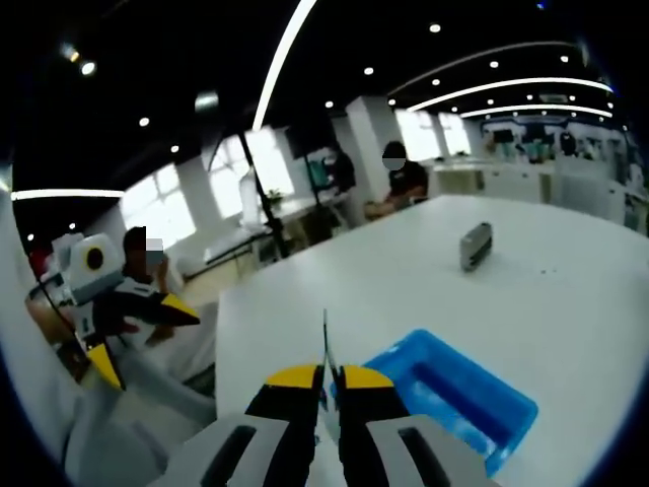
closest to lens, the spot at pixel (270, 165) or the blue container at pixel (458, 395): blue container at pixel (458, 395)
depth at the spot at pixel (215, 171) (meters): 3.5
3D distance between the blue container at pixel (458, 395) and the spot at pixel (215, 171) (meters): 4.4
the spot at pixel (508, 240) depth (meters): 0.4
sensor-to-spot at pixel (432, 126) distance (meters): 4.3
